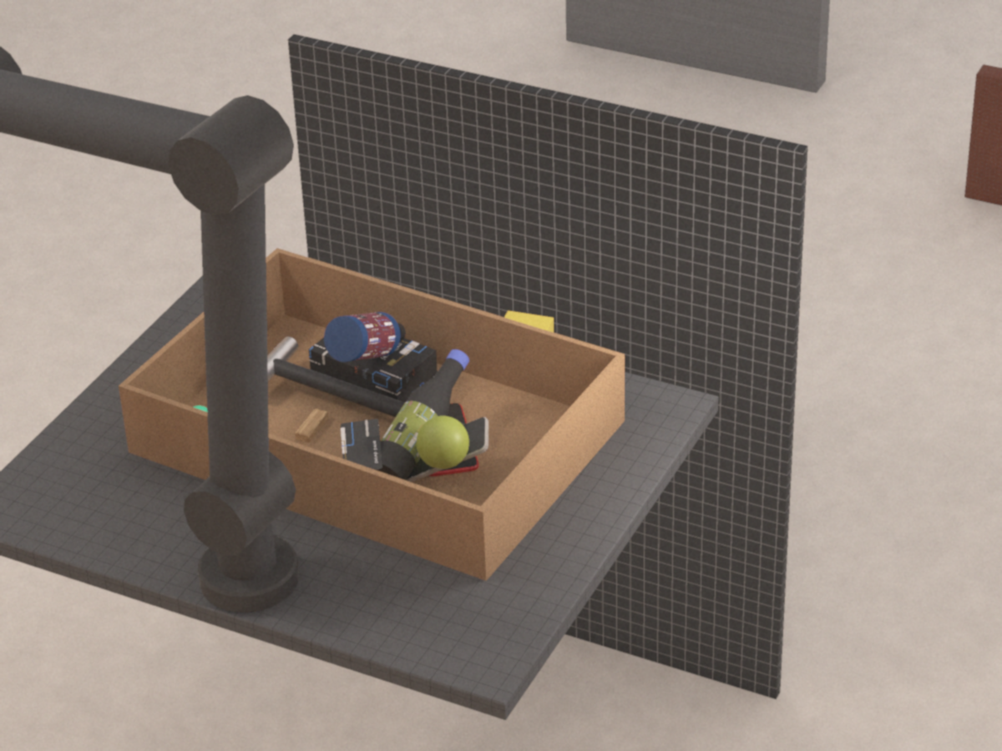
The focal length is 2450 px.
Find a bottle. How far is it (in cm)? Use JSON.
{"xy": [362, 336], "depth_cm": 349.6}
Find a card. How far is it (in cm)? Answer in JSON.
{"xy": [361, 443], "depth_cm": 343.2}
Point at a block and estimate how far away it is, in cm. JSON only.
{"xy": [311, 425], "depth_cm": 355.8}
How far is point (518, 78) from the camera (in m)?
6.16
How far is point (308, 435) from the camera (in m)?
3.54
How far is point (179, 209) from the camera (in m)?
5.71
